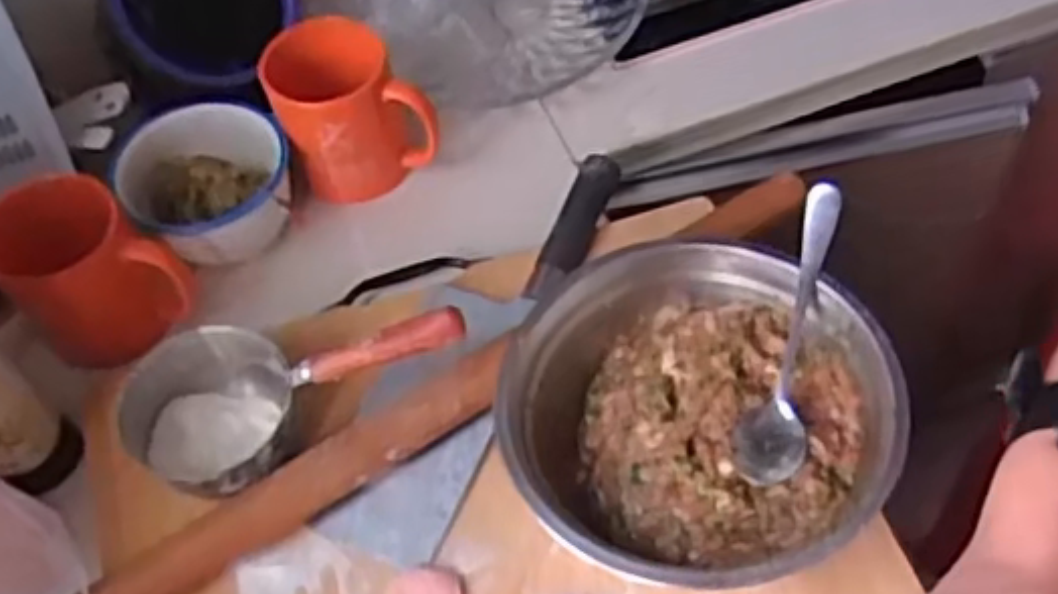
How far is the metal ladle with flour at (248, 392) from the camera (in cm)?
62.5
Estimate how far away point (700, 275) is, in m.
0.576
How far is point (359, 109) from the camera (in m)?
0.730
